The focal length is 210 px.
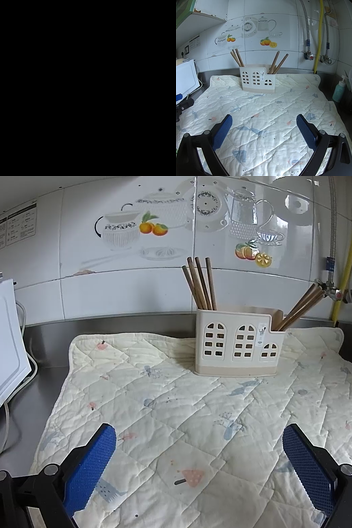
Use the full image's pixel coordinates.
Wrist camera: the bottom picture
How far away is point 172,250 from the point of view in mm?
437

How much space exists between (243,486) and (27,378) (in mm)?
529

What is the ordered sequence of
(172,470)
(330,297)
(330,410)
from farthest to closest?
(330,297)
(330,410)
(172,470)

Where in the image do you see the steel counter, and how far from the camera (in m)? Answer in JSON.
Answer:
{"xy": [29, 398], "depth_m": 0.380}

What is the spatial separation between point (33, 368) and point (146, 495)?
0.462 metres

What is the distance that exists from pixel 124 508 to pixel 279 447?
22.3 centimetres

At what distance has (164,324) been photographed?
48.6 cm

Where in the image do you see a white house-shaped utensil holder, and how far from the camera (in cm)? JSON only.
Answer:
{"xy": [239, 344], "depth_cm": 40.6}

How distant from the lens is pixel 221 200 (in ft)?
1.274

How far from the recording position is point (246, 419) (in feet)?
1.012

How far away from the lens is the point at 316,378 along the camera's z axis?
415mm

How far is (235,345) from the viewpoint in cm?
40.7

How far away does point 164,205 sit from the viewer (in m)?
0.389

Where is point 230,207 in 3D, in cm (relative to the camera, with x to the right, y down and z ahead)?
(11.5, -34.6, 39.5)

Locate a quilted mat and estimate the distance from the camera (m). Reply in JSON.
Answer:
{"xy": [198, 435], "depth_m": 0.282}

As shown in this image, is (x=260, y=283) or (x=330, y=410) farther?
(x=260, y=283)

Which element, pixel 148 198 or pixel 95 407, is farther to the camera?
pixel 148 198

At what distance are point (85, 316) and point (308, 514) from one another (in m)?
0.578

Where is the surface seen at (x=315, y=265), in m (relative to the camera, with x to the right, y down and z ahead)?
(0.382, -0.256, 0.452)

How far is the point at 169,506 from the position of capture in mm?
182
